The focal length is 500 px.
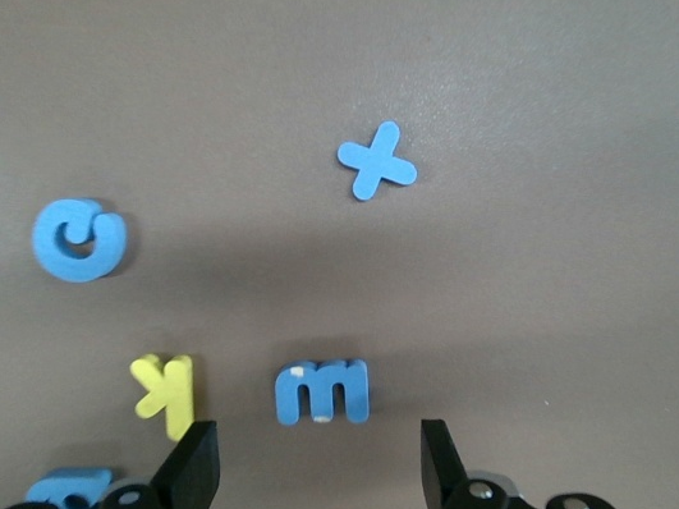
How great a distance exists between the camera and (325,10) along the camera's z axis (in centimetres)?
18.1

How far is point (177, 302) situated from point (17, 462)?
0.325 feet

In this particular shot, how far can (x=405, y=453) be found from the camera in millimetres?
202

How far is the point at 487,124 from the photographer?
0.605 ft

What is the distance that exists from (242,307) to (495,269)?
0.100m

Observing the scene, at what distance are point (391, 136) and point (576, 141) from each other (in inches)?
2.77

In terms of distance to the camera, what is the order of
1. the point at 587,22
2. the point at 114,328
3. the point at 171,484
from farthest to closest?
the point at 114,328 → the point at 587,22 → the point at 171,484

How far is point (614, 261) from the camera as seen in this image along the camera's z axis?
0.189 m

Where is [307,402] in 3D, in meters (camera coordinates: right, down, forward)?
(-0.013, 0.060, 0.200)

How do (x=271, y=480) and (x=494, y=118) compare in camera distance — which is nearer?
(x=494, y=118)

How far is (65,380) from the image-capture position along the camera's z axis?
202mm

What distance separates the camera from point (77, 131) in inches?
7.46

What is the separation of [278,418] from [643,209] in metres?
0.164

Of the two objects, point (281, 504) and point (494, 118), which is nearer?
point (494, 118)

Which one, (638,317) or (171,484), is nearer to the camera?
(171,484)

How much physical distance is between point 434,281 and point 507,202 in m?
0.041

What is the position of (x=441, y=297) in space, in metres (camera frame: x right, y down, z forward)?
(0.040, 0.017, 0.193)

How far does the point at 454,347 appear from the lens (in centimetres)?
19.6

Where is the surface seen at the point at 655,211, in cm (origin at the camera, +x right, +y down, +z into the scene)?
(12.2, -1.6, 18.7)

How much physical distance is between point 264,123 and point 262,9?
0.041 metres

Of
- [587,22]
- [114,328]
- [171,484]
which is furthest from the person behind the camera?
[114,328]

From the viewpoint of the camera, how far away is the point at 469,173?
0.613ft

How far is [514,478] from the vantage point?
202mm
